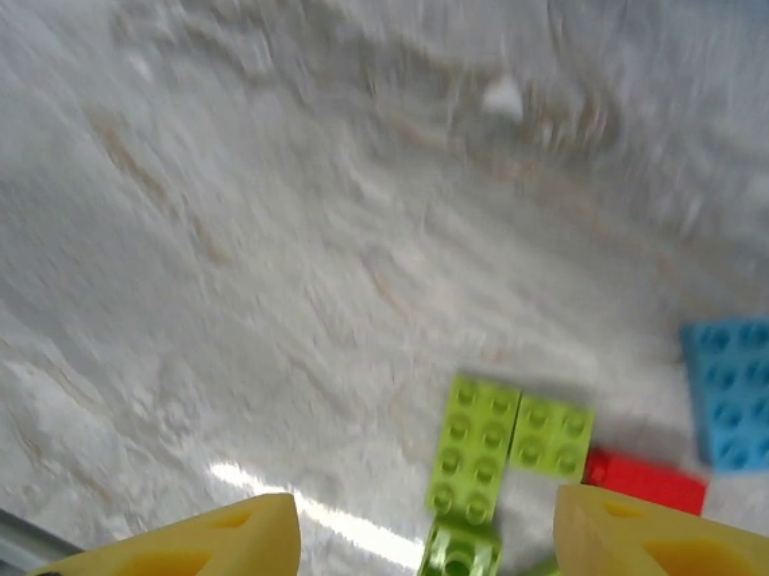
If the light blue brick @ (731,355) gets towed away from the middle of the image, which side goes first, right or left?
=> right
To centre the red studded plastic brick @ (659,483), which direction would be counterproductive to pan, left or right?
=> left
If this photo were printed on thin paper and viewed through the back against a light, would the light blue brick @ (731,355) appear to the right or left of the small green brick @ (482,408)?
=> left
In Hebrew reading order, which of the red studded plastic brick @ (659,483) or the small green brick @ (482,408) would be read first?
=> the red studded plastic brick
